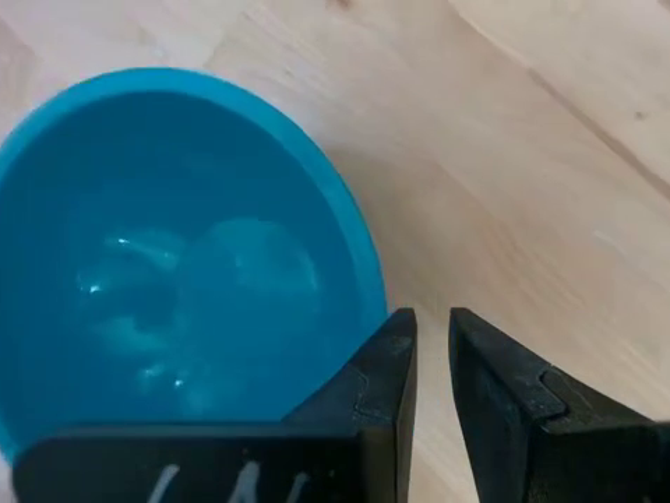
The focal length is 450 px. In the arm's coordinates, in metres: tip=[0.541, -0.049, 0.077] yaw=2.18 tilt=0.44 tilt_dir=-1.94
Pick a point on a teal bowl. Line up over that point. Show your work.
Teal bowl: pixel (173, 298)
Spot straight below the gripper: (467, 306)
Error right in the image: about -0.110 m
Error up in the image: about 0.003 m
Image right, in the arm's axes = (cos(yaw), sin(yaw)) = (cos(2.18), sin(2.18)) = (-0.572, 0.820)
Image up, in the arm's axes = (-sin(yaw), cos(yaw)) = (-0.820, -0.572)
Move = error right * image right + error up * image up = -0.110 * (-0.572, 0.820) + 0.003 * (-0.820, -0.572) = (0.060, -0.092) m
Goal = tip + move = (0.541, -0.049) + (0.060, -0.092) = (0.601, -0.141) m
Length of the move = sqrt(0.060^2 + (-0.092)^2) = 0.110 m
Already lined up (within 0.02 m)? 0.110 >= 0.02, so no
